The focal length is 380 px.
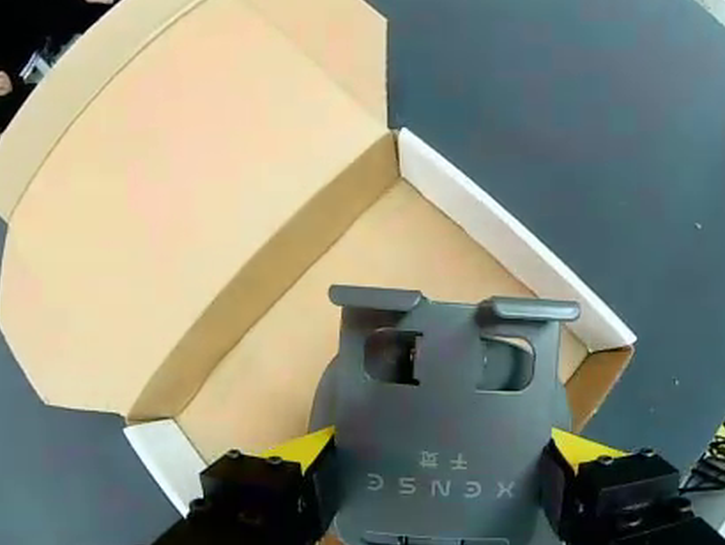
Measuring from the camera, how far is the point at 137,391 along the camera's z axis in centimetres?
14.6

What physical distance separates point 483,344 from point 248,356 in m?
0.132

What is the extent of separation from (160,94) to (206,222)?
0.073m

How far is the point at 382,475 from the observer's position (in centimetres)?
8.5

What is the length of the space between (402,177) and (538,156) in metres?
0.079

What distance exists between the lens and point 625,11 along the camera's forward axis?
214 millimetres

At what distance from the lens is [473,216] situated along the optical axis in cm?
16.0

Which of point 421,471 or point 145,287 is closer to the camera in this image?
point 421,471

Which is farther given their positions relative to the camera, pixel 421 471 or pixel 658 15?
pixel 658 15

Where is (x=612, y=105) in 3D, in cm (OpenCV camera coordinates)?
(15.9, -11.7, 19.0)

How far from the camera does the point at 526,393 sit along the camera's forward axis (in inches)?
3.16

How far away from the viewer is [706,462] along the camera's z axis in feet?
1.881

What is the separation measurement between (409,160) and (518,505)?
0.147 meters

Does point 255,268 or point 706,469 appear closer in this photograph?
point 255,268

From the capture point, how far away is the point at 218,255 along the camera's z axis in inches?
5.89

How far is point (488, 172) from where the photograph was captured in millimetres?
189

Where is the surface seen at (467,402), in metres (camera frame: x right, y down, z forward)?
(0.024, 0.031, 0.083)

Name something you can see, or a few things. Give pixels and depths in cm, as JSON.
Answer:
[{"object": "box", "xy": [510, 239], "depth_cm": 14.7}, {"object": "phone stand", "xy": [439, 446], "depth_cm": 8.2}]
